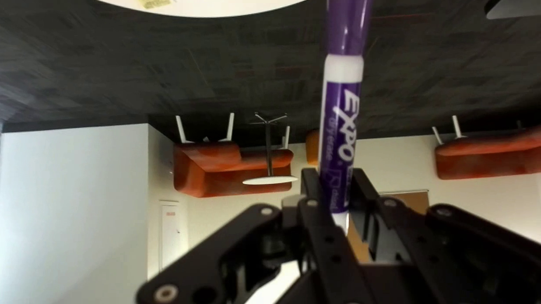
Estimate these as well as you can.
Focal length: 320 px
### Give a pixel on the marker, and its distance along the optical axis in m. Not visible? Then just say "unknown".
[342, 123], 0.14 meters

### Looking at this photo, what's the depth of pixel [131, 148]?
3.38 meters.

### Give the depth of pixel [56, 246] relative to the camera.
3.16 meters.

### Do you have the can in sight?
No.

